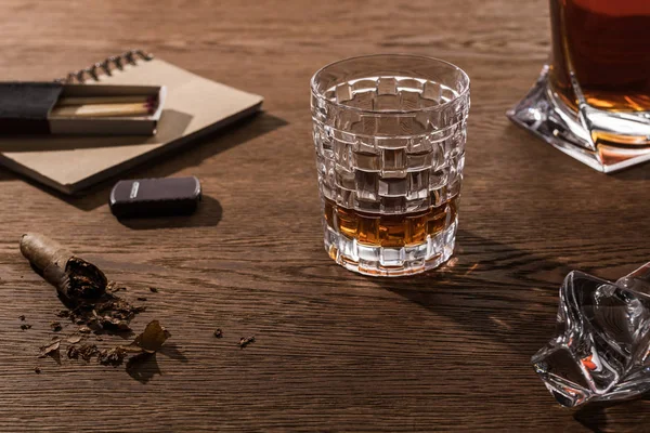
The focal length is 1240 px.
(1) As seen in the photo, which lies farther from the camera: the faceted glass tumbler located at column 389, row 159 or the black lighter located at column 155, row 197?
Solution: black lighter
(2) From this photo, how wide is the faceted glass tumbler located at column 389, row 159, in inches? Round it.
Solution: 3
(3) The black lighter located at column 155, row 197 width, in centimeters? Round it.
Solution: 2
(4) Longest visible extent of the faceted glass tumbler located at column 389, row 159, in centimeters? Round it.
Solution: 11
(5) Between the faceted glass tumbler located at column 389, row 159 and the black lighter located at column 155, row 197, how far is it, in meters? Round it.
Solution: 0.16
